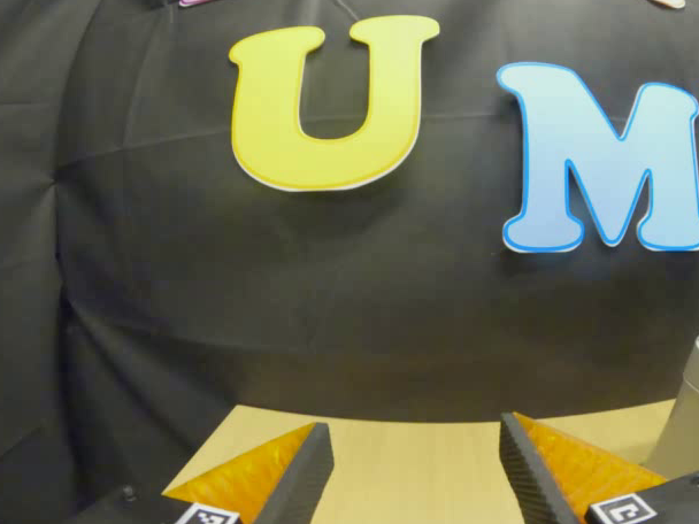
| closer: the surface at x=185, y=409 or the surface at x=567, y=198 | The surface at x=567, y=198. |
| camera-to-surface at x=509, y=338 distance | 510 mm. |
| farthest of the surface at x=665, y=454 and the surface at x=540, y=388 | The surface at x=540, y=388. |
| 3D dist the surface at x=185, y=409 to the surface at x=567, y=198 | 833 mm. |
